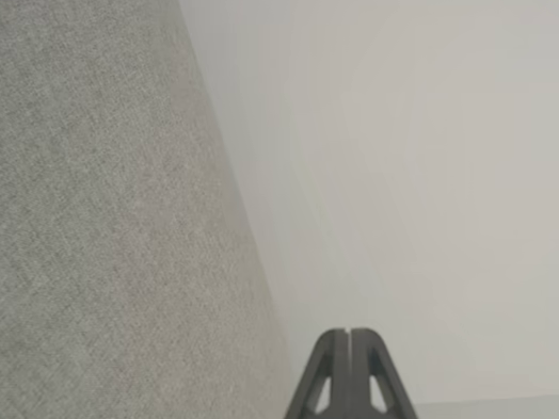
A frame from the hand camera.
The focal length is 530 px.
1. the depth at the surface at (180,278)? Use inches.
11.8
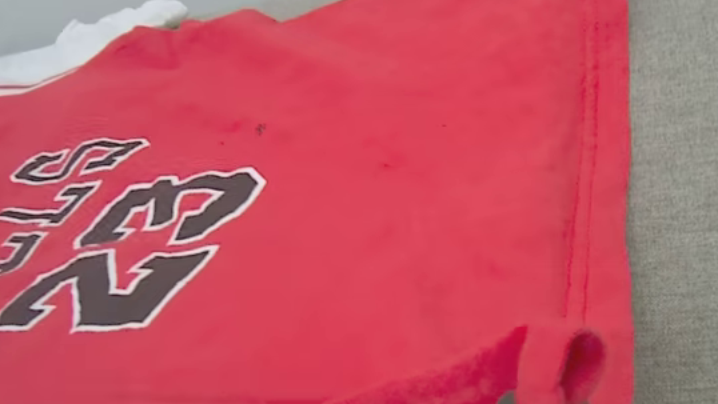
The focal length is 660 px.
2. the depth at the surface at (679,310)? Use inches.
7.1
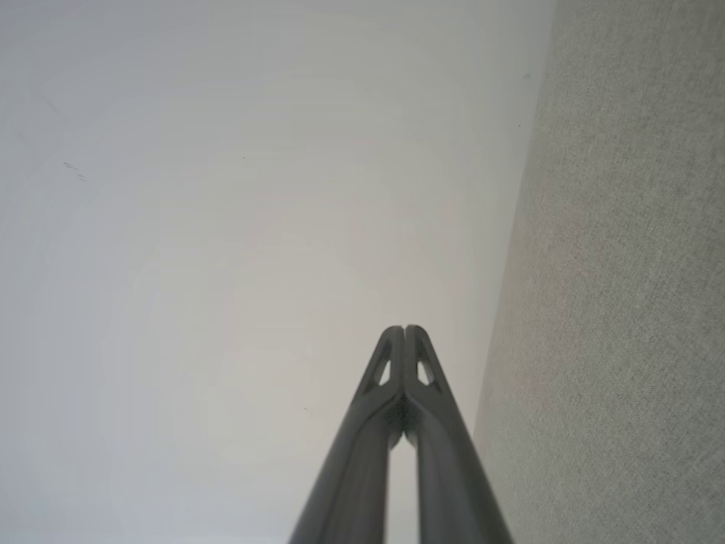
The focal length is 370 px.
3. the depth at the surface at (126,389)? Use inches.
32.8
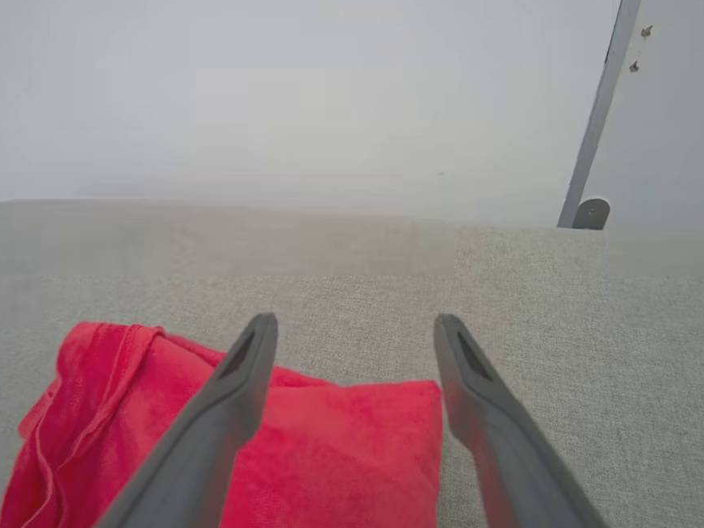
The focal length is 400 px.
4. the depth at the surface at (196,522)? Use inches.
2.4
